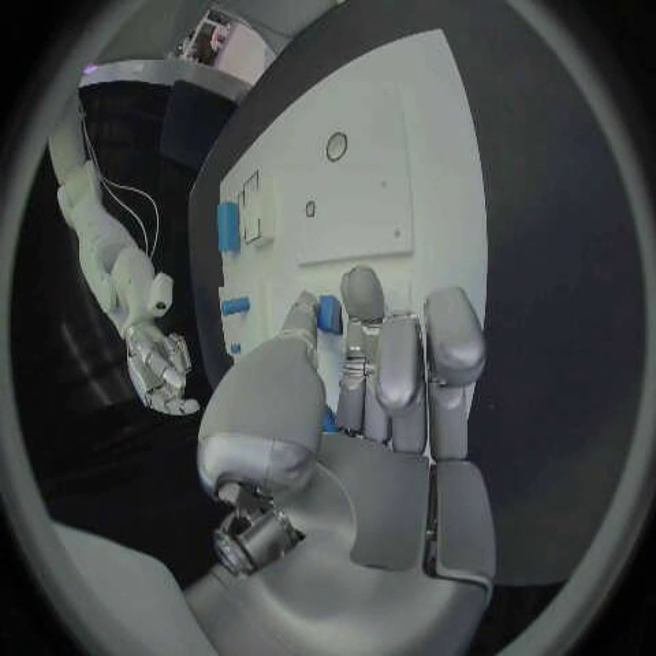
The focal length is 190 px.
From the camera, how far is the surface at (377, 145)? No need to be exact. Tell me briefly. From the viewpoint of this photo, the surface at (377, 145) is 0.11 metres away.
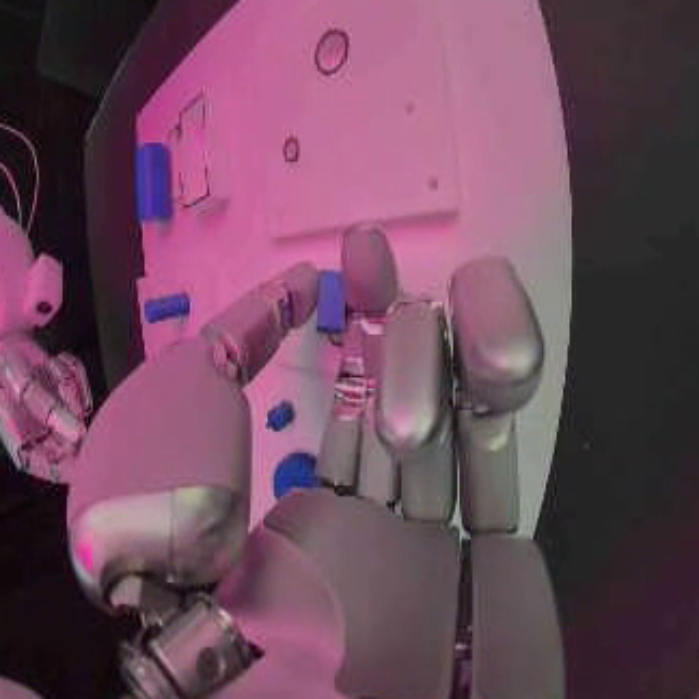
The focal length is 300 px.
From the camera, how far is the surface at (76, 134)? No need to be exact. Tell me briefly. From the viewpoint of this photo, the surface at (76, 134) is 0.55 metres away.
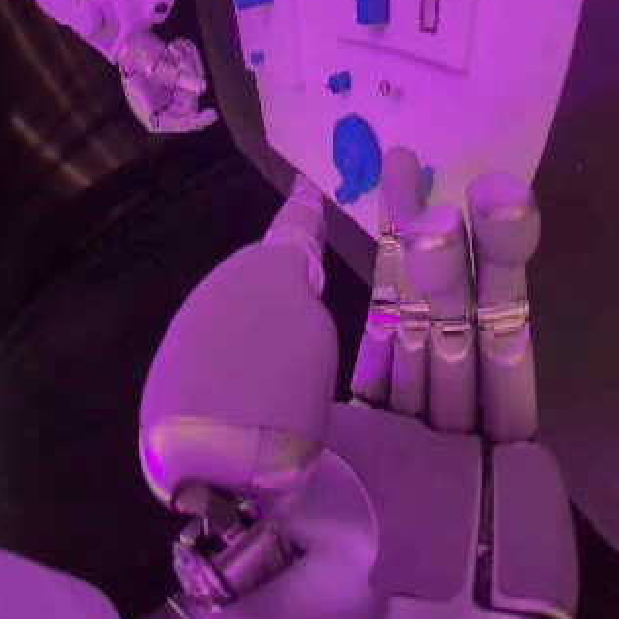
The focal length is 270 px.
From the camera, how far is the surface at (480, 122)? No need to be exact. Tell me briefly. From the viewpoint of this photo, the surface at (480, 122) is 0.12 metres away.
